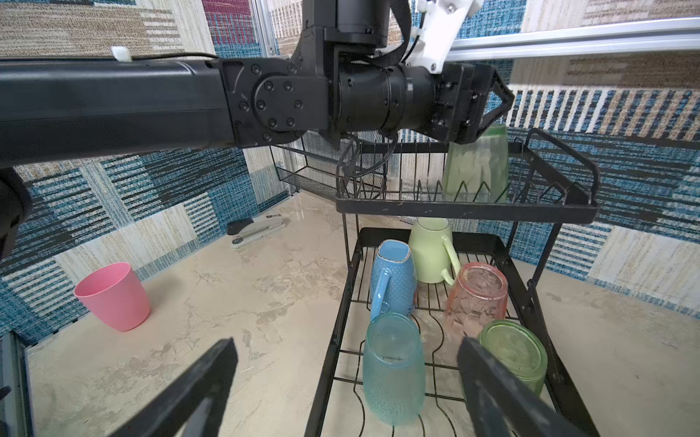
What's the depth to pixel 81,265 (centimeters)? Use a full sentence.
Pixel 81,265 sits 54.9 centimeters from the camera.

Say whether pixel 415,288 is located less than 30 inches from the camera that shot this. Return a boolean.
true

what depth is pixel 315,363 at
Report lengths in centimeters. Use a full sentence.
The distance from the camera to pixel 315,363 is 39.1 centimeters.

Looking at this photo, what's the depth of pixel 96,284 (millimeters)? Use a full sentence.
The z-distance from the camera to pixel 96,284 is 455 millimeters.

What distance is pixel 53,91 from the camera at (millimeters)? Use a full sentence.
The range from the camera to pixel 53,91 is 150 millimeters.

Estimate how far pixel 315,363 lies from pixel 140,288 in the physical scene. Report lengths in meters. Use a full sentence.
The Euclidean distance from pixel 140,288 to pixel 315,363 measures 0.370 meters.

